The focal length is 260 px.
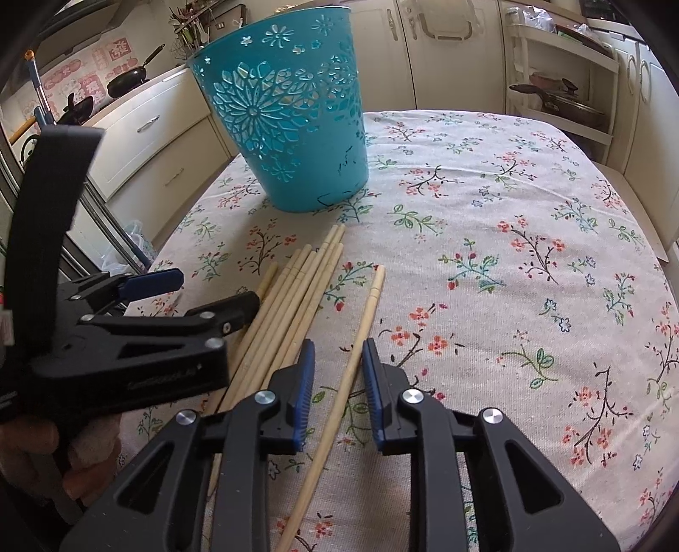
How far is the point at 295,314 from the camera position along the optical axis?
0.150 metres

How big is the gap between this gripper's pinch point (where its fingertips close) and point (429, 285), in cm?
6.4

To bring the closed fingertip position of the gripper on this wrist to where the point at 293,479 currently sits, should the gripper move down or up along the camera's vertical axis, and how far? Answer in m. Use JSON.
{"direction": "down", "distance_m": 0.053}

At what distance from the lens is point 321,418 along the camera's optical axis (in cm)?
11.2

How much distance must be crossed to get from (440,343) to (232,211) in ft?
0.751

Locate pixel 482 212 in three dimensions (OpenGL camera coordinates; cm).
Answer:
(10.5, 5.3, -16.7)

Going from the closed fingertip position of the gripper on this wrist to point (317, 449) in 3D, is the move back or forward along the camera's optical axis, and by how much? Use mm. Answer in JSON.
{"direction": "back", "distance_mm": 27}

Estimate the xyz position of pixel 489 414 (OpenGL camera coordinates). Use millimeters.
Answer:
(47, -40, -64)

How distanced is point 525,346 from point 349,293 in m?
0.104

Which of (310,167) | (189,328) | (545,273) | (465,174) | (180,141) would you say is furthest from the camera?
(180,141)

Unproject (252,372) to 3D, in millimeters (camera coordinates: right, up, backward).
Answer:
(-47, -48, -132)

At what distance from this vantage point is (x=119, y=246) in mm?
498

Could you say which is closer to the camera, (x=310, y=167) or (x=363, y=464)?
(x=363, y=464)

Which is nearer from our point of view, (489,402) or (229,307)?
(489,402)

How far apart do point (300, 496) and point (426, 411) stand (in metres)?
0.073

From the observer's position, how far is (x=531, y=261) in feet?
0.436

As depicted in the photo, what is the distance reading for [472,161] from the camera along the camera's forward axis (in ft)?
0.687

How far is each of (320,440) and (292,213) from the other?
6.94 inches

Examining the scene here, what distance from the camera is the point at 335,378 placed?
0.406 feet

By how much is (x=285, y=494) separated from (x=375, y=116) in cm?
41.0

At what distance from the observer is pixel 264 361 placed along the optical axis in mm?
135

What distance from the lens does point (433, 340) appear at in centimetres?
12.3

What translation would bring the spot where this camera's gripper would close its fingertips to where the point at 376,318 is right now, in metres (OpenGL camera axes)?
(0.019, 0.018, -0.010)

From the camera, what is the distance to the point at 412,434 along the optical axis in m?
0.065

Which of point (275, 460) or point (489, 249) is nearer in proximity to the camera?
point (275, 460)

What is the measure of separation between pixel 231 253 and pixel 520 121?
0.404 metres

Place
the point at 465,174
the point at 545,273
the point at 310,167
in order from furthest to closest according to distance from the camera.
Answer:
the point at 465,174 → the point at 310,167 → the point at 545,273
